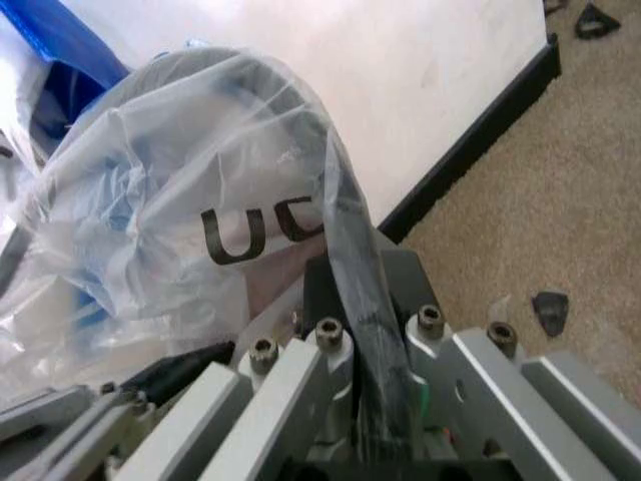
Looking through the camera, point <443, 250> is about 19.8 inches away.
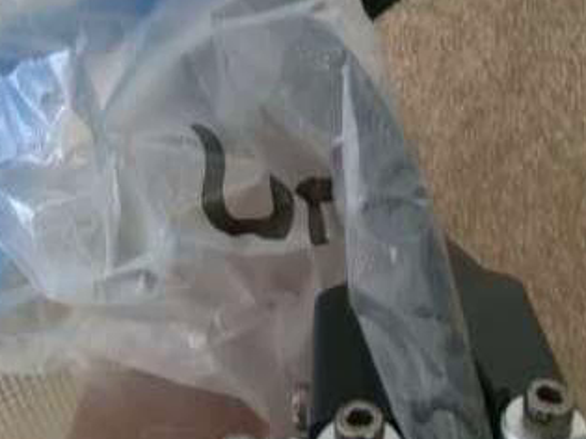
Looking through the camera, point <551, 134> is about 13.4 inches away.
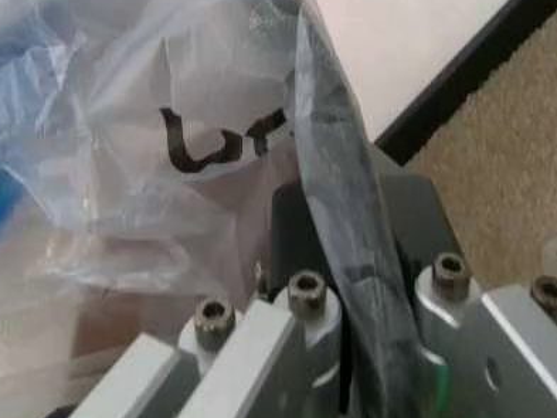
Looking through the camera, point <533, 255> is about 16.9 inches away.
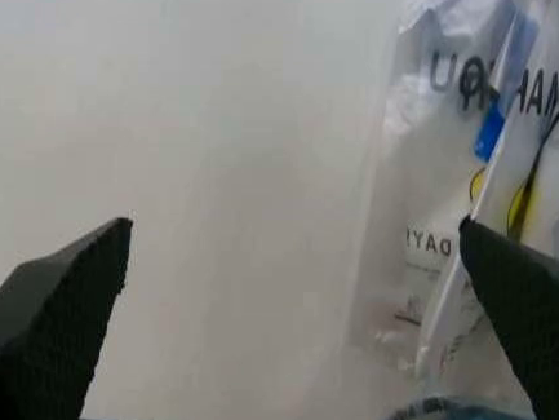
Looking through the camera, point <127, 106> is about 18.1 inches away.
